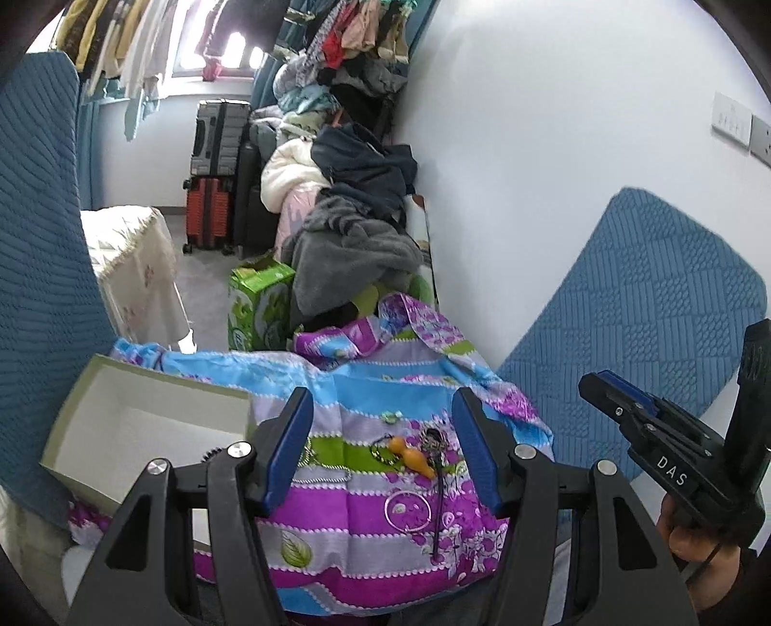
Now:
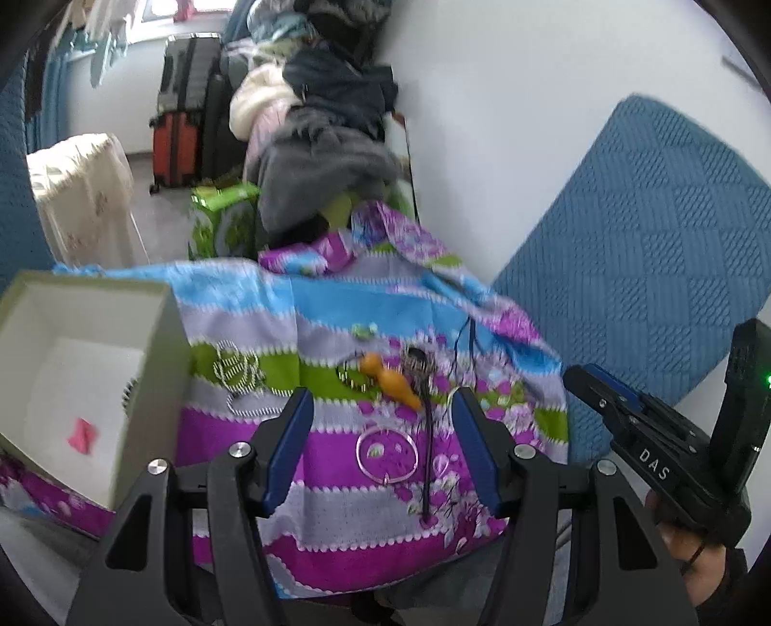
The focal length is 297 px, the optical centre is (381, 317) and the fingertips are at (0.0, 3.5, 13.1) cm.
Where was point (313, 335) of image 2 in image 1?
[352, 422]
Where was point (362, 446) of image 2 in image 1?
[389, 505]
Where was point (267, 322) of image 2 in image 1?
[317, 413]
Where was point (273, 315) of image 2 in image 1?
[321, 406]
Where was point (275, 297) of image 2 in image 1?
[320, 390]
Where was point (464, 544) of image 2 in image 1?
[464, 577]
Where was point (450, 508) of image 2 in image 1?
[453, 550]
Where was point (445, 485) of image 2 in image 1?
[450, 533]
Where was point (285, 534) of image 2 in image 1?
[332, 566]
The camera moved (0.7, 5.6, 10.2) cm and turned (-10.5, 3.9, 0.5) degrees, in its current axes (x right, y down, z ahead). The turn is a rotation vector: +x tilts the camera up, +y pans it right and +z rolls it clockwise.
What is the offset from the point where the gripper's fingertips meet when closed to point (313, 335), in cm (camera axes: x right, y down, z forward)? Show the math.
In image 1: (352, 422)
Lens distortion: too large to triangulate
Depth: about 34.1 cm
Right of the camera: about -8.0 cm
Down from the camera: about 2.1 cm
Offset = (right, down, depth) - fingertips = (-8.0, 2.1, 34.1) - (0.0, 3.5, 13.1) = (-8.0, -1.4, 21.0) cm
Would closing now pinch that exact spot? no
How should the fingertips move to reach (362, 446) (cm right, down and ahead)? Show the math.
In image 1: (389, 505)
Lens distortion: too large to triangulate
Depth: about 27.5 cm
Right of the camera: about -1.9 cm
Down from the camera: about 12.8 cm
Offset = (right, down, depth) - fingertips = (-1.9, 12.8, 27.5) - (0.0, 3.5, 13.1) = (-1.9, 9.3, 14.4) cm
Would closing now pinch that exact spot? no
